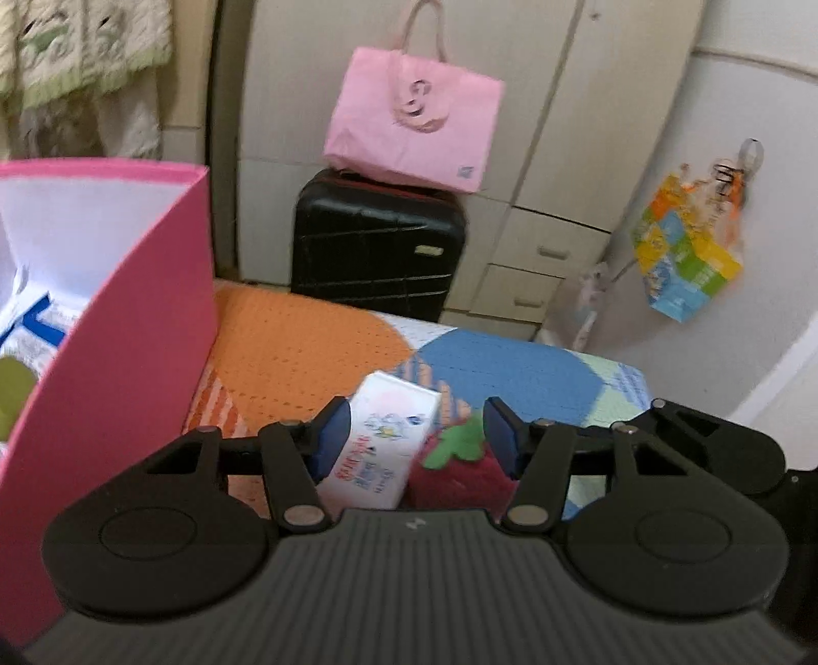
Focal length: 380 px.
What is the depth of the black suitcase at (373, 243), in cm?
76.2
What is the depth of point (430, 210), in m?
0.74
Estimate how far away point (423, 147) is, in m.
0.69
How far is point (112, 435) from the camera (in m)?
0.10
